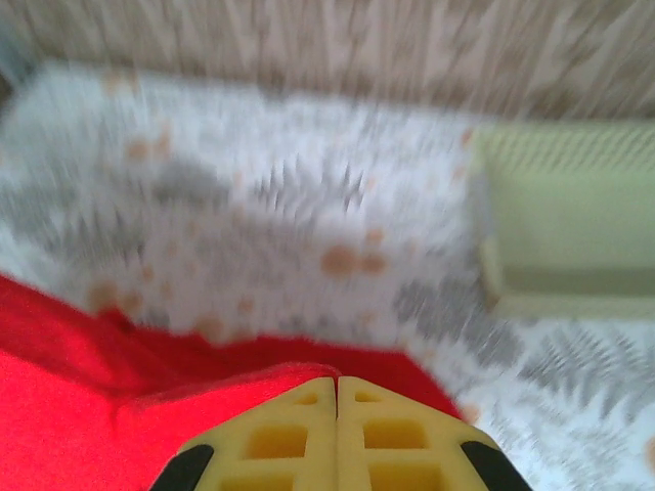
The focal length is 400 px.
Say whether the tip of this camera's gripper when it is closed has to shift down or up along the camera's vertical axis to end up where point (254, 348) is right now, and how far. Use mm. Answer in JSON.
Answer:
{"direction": "down", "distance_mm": 75}

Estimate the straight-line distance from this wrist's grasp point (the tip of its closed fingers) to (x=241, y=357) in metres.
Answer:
0.349

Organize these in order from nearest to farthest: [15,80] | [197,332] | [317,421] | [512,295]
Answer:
[317,421], [512,295], [197,332], [15,80]

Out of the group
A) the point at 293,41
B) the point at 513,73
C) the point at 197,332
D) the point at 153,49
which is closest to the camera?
the point at 197,332

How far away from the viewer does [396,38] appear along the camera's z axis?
0.532m

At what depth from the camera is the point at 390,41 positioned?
0.538 meters

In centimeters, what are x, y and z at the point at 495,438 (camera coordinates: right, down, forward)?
(15.7, 18.3, 37.5)

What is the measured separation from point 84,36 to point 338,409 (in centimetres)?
82.1

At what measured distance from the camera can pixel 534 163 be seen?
0.486 metres

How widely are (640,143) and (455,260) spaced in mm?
250

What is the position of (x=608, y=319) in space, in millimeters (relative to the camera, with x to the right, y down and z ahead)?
(294, 79, 418)

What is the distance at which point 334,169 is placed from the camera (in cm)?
55.1

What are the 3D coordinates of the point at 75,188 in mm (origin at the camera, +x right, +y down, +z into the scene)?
(-369, -82, 572)

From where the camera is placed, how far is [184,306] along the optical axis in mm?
468

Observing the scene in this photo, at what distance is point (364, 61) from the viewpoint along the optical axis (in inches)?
22.63

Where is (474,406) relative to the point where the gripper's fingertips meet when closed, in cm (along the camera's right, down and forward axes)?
(14.0, 12.3, 29.7)

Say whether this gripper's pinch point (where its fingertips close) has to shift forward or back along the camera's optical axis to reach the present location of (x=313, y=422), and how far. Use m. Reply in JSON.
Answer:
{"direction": "back", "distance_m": 0.023}

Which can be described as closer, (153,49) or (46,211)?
(46,211)

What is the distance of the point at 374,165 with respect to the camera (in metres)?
0.548

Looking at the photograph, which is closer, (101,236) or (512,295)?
(512,295)

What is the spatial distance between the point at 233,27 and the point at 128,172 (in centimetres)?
26.3

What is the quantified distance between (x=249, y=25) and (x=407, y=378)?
52.0 centimetres

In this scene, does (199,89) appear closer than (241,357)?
No

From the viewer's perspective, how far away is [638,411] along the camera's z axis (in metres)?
0.376

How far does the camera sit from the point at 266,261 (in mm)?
488

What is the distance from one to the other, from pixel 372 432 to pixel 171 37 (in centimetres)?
70.9

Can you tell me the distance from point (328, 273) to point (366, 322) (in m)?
0.075
